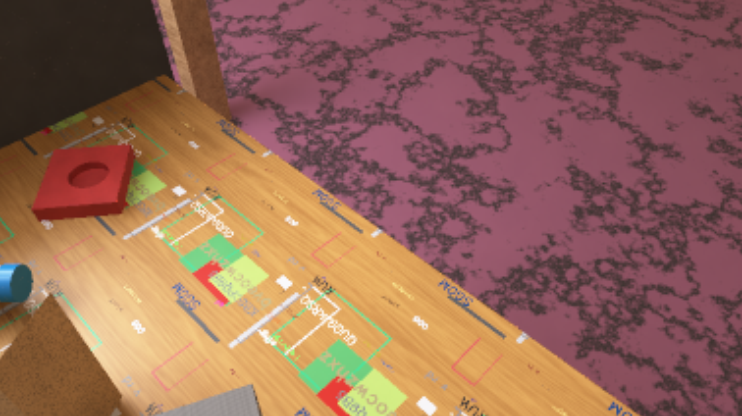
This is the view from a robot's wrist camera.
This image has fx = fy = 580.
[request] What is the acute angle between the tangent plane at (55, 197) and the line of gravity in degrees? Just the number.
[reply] 88
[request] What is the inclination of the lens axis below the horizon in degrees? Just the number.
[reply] 46
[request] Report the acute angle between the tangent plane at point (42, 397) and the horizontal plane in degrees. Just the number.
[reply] 90
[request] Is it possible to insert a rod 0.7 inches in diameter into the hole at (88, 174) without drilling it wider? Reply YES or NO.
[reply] YES.
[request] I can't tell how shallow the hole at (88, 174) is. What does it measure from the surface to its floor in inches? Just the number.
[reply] 0.3
